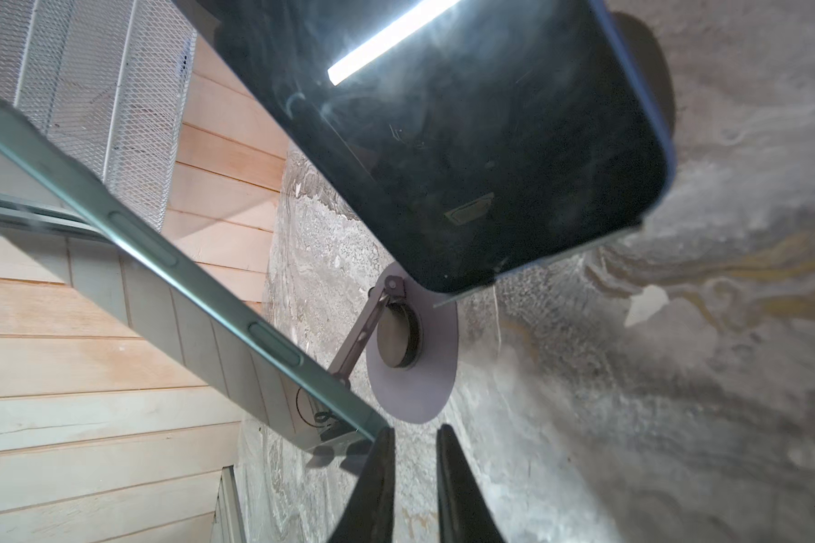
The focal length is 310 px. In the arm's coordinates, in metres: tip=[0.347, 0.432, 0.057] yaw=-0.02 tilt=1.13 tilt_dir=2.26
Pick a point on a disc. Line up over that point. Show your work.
Disc: pixel (412, 391)
Spot straight below the gripper: (495, 426)
Error right in the picture ≈ -0.051 m
Error up in the picture ≈ 0.009 m
Picture right, in the arm's axes = (cos(yaw), sin(yaw)) = (cos(-0.02), sin(-0.02)) = (1.000, -0.020)
Picture up, in the arm's axes = (-sin(yaw), cos(yaw)) = (0.020, 1.000)
Move = error right × picture right + error up × picture up = -0.051 × (1.000, -0.020) + 0.009 × (0.020, 1.000) = (-0.051, 0.010) m
New position = tip + move = (0.347, 0.432) + (-0.051, 0.010) = (0.296, 0.442) m
Distance to move = √((-0.051)² + 0.010²) = 0.052 m
Lined up already (within 0.02 m)? 0.052 ≥ 0.02, so no
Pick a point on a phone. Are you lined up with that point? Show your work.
Phone: pixel (476, 118)
Spot straight below the gripper: (495, 426)
Error right in the picture ≈ 0.052 m (measured in the arm's xy plane; from this camera angle, the point appears left of the landing spot)
Error up in the picture ≈ 0.066 m
Picture right, in the arm's axes = (cos(yaw), sin(yaw)) = (cos(-0.02), sin(-0.02)) = (1.000, -0.020)
Picture up, in the arm's axes = (-sin(yaw), cos(yaw)) = (0.020, 1.000)
Move = error right × picture right + error up × picture up = 0.052 × (1.000, -0.020) + 0.066 × (0.020, 1.000) = (0.053, 0.065) m
New position = tip + move = (0.347, 0.432) + (0.053, 0.065) = (0.400, 0.497) m
Distance to move = √(0.053² + 0.065²) = 0.084 m
Lined up (within 0.02 m)? 0.084 ≥ 0.02, so no
